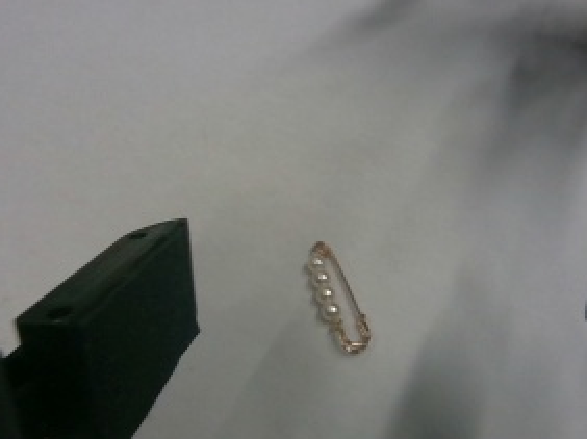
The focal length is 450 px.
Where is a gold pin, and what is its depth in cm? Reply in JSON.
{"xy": [323, 256], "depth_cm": 14.8}
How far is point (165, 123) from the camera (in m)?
0.172
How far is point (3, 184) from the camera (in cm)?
14.7
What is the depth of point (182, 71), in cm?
19.0
